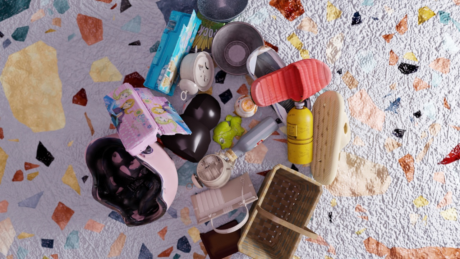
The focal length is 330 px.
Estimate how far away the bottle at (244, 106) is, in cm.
89.7
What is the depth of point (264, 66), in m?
0.88
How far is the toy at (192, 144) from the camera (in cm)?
88.2
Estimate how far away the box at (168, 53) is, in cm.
88.1
